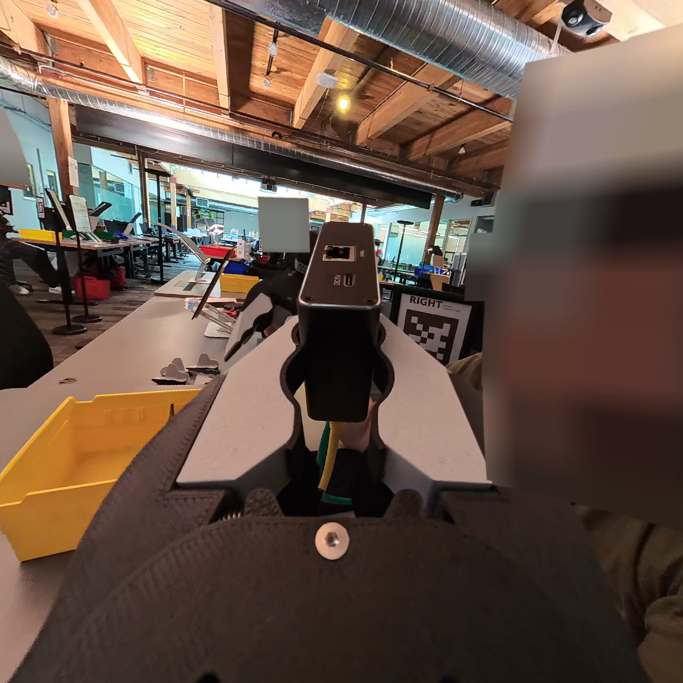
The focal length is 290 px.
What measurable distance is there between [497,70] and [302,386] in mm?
3029

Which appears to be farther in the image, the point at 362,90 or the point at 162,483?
the point at 362,90

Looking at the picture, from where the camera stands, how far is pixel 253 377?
0.304 ft

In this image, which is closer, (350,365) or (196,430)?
(196,430)

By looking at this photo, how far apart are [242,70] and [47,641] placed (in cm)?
606.5

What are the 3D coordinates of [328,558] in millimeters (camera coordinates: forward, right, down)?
(51, -2, 39)

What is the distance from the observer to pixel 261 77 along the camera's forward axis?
4.425m

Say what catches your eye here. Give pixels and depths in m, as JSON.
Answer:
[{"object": "switch", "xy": [338, 332], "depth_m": 0.099}]

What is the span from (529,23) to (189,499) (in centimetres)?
411.9

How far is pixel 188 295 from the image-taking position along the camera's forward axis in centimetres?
179.0

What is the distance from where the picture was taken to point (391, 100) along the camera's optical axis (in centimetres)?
440.1

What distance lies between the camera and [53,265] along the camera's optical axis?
361.8cm

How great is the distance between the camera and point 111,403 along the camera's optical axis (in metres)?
0.482

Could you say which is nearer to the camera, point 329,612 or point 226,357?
point 329,612

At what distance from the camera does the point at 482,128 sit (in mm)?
4342

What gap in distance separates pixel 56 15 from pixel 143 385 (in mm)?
5711

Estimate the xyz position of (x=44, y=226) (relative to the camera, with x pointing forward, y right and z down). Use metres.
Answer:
(3.576, -3.709, -1.432)

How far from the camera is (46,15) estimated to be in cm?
374.4
